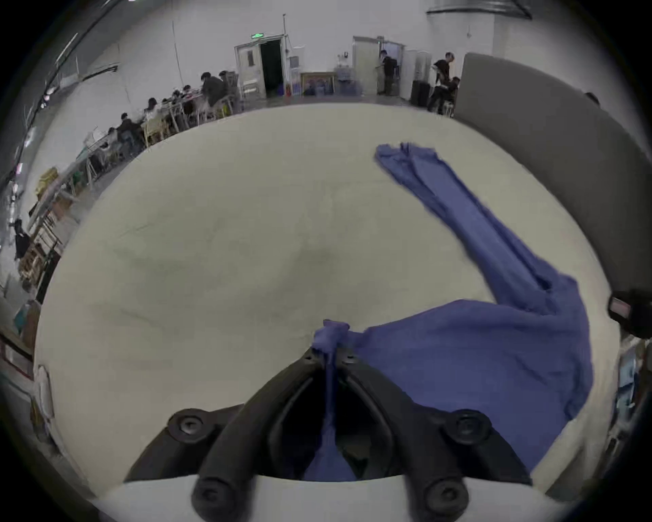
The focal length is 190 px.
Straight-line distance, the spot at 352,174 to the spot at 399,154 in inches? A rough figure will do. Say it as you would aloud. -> six inches
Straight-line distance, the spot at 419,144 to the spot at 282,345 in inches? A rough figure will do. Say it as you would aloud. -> twenty-two inches
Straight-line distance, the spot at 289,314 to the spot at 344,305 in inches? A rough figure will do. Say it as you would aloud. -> two inches
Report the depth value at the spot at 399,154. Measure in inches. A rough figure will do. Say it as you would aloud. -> fifteen inches
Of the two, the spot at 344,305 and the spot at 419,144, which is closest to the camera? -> the spot at 344,305
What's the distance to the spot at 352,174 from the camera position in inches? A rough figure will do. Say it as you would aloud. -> twelve inches
